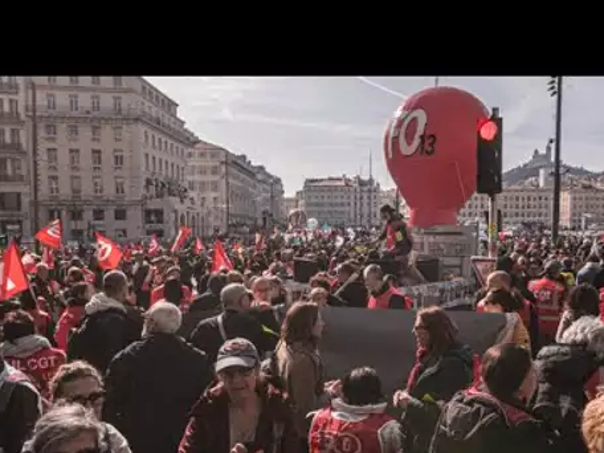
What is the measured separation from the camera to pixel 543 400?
3.61 m

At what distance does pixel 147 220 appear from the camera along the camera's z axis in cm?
6675

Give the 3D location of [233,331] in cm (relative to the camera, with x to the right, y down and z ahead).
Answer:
(-57, 87, 518)

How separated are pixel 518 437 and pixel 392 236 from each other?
9.44 meters

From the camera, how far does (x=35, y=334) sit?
4387 mm

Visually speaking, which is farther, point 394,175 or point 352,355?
point 394,175

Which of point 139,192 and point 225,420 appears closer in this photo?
point 225,420

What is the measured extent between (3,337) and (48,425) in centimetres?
216

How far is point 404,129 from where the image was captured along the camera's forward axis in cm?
1431

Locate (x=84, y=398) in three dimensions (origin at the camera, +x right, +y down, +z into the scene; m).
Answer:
(-1.13, 0.89, 3.23)

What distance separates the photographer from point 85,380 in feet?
10.7

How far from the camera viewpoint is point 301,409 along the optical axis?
4.07 metres

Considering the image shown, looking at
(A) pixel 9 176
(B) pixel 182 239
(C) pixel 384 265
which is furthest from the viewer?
(A) pixel 9 176

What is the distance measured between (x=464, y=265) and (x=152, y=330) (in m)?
11.1

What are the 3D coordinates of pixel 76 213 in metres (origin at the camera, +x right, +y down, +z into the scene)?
(-22.77, -1.27, 63.00)

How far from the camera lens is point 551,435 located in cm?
297

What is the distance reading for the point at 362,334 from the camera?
5676 millimetres

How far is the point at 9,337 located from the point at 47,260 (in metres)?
10.0

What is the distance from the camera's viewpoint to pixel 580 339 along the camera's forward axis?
4.05m

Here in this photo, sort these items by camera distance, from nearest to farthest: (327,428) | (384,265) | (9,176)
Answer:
(327,428)
(384,265)
(9,176)

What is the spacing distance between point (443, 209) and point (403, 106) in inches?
102

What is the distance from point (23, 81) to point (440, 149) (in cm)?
6074
